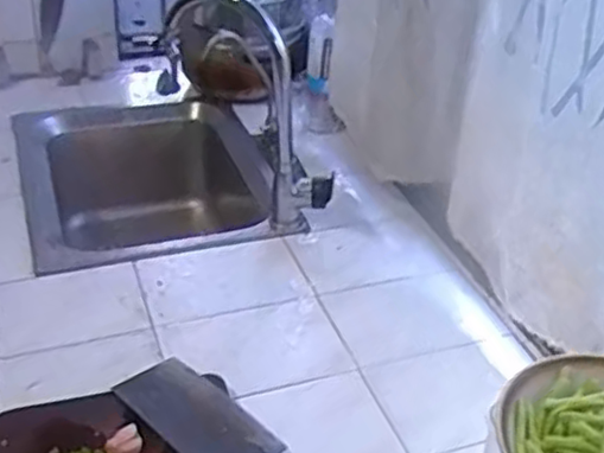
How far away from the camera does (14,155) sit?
133.3 cm

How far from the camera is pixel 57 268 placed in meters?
1.082

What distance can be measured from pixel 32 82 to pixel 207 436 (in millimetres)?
969

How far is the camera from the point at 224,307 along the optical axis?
1033 mm

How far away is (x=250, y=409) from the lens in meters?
0.898

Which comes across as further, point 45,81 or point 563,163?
point 45,81

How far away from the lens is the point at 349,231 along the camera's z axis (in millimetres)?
1179

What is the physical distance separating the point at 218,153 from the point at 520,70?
2.303 ft

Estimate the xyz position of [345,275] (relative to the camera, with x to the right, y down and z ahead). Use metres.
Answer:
(0.062, 0.069, 1.110)

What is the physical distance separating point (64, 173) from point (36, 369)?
0.572 metres

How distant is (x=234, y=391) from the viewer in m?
0.903

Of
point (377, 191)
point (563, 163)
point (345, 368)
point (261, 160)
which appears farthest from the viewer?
point (261, 160)

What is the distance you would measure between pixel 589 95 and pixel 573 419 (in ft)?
1.061

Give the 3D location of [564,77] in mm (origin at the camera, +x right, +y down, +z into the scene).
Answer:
(272, -155, 811)

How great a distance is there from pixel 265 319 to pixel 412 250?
0.268 m

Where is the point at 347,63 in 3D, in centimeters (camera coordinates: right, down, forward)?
(7.4, -26.6, 128.9)

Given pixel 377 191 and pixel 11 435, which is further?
pixel 377 191

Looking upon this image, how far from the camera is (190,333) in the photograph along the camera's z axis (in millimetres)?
996

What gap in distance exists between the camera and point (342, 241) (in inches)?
45.77

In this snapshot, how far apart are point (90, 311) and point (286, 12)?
2.248 ft

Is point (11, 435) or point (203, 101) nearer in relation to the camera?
point (11, 435)

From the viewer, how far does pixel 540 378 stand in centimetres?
71.4

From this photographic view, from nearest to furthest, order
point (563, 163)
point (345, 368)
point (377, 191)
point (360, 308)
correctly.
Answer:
point (563, 163)
point (345, 368)
point (360, 308)
point (377, 191)
